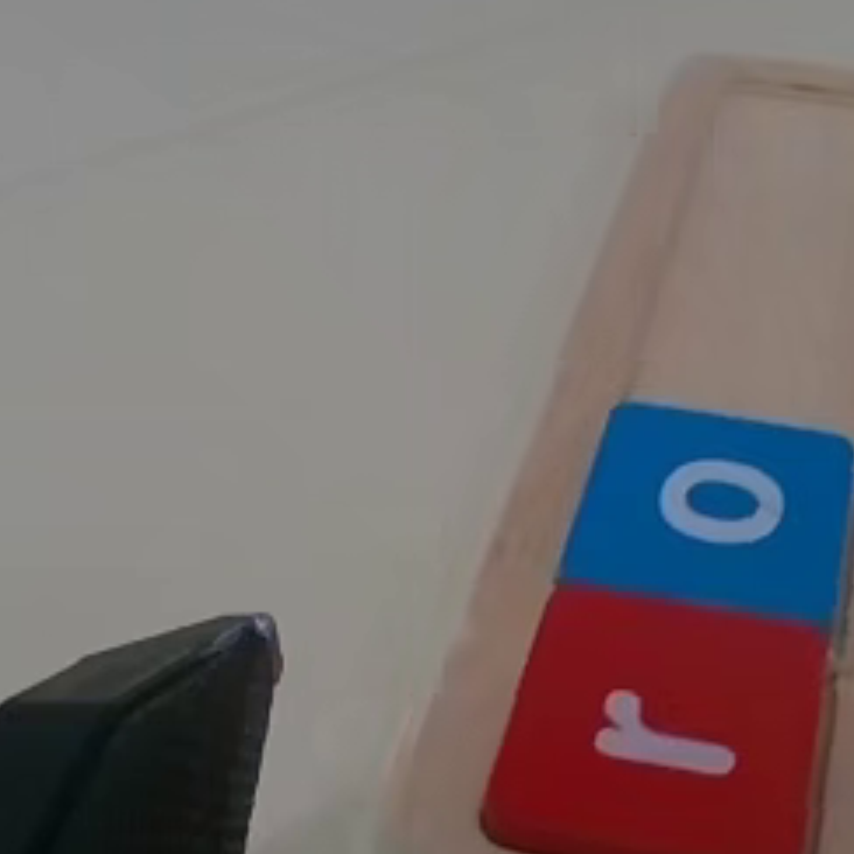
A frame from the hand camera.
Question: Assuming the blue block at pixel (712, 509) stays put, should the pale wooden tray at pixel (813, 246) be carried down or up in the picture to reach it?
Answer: down

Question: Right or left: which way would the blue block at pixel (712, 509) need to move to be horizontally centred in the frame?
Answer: left

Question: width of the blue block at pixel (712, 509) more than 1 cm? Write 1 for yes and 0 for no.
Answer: 1

